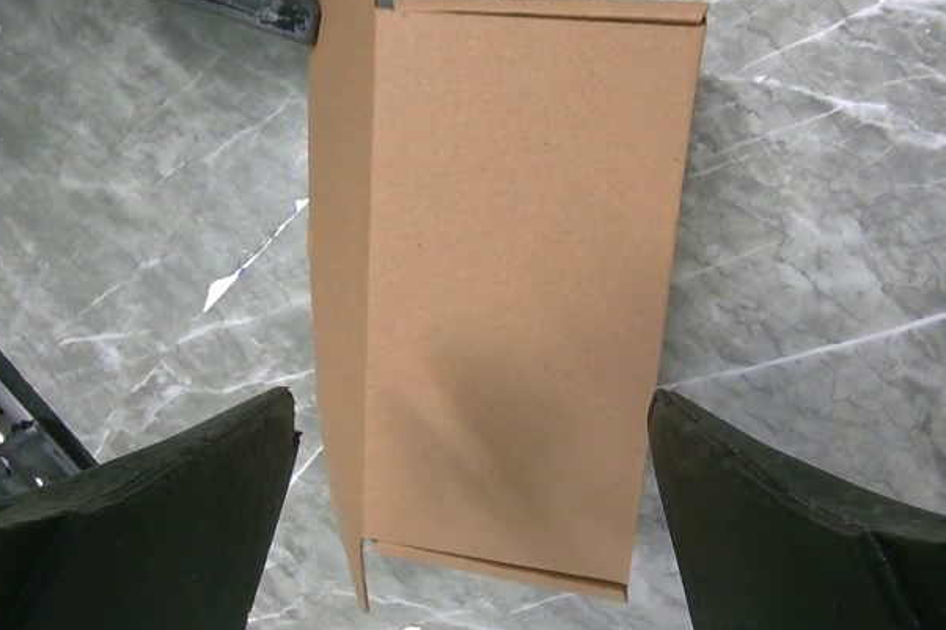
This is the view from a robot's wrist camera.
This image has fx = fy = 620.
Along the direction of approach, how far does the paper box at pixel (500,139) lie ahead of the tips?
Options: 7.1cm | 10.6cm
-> 7.1cm
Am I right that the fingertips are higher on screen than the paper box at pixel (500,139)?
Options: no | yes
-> no
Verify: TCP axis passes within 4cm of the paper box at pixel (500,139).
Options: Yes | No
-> Yes
